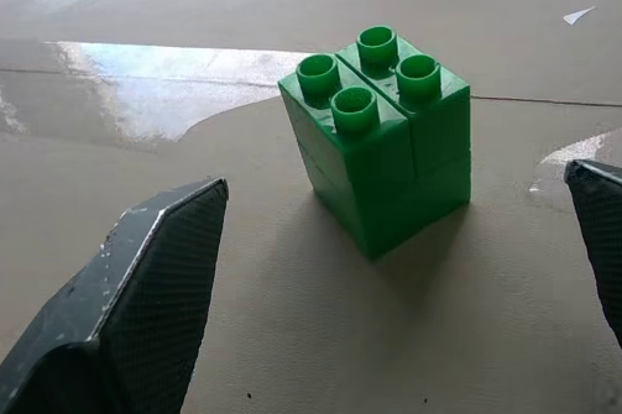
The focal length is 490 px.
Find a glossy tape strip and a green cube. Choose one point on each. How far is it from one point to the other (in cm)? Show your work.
Glossy tape strip: at (121, 83), depth ≈ 23.0 cm
Green cube: at (377, 135), depth ≈ 10.4 cm
Offset across the image ≈ 12.0 cm
Depth offset = 23.0 - 10.4 = 12.6 cm
Total distance = √(offset across the image² + depth offset²) = √(12.0² + 12.6²) = 17.4 cm
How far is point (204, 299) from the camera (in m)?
0.088
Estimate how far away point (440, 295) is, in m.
0.120
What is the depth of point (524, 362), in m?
0.103
